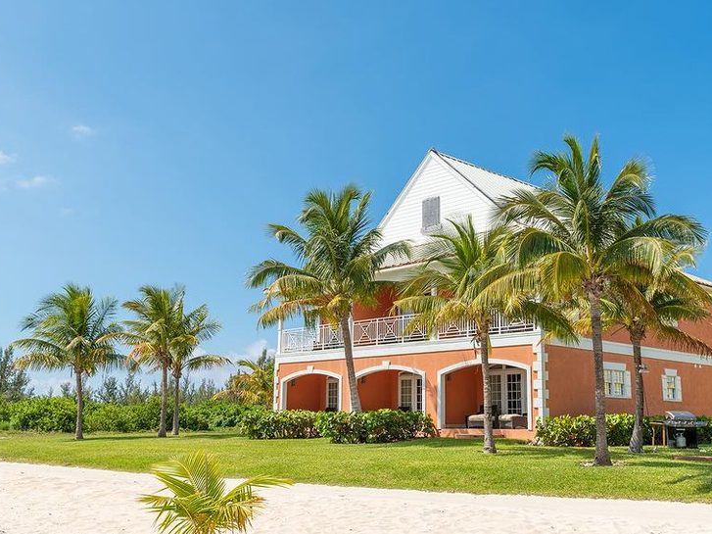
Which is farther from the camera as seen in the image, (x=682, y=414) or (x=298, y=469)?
(x=682, y=414)

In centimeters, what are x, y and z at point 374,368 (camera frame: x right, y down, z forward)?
(60, 330, 2435)

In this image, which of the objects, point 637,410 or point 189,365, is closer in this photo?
point 637,410

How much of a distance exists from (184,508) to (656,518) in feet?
21.3

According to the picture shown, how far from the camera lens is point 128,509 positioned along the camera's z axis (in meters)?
11.8

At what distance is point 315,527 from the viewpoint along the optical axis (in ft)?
32.8

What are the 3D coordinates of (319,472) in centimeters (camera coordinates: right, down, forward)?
(-71, 407, 1490)

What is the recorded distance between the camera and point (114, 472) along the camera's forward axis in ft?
55.1

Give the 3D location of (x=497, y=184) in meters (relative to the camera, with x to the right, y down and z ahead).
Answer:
(5.25, -3.06, 27.91)

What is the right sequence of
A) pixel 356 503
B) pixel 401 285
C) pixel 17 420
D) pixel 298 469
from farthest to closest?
pixel 17 420, pixel 401 285, pixel 298 469, pixel 356 503

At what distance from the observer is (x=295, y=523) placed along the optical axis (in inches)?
404

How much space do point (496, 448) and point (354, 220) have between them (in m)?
7.74

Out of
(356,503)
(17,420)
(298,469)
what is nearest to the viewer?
(356,503)

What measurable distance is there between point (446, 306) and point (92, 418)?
21787 mm

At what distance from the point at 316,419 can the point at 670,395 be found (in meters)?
12.2

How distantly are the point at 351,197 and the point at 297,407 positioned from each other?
9.65 m

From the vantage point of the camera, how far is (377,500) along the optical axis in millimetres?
11832

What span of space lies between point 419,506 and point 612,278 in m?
6.24

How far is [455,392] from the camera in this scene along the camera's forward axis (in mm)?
24493

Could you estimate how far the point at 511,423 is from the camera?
21.3 meters

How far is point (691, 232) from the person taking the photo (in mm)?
14047

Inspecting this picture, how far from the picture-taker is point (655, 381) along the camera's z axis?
24.8 metres

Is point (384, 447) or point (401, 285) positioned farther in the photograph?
point (401, 285)
